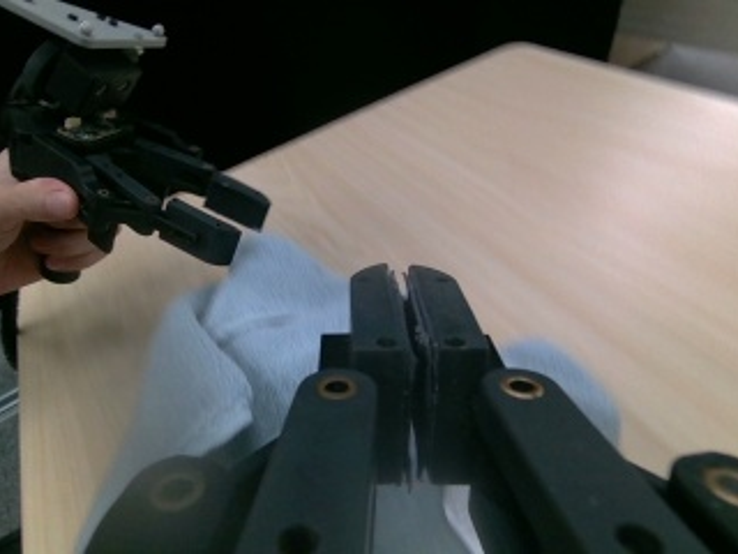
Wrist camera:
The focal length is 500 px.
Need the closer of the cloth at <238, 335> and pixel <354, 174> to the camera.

cloth at <238, 335>

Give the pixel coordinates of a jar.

Not visible

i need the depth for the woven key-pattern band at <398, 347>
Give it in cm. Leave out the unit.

Not in this picture

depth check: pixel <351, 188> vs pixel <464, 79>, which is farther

pixel <464, 79>

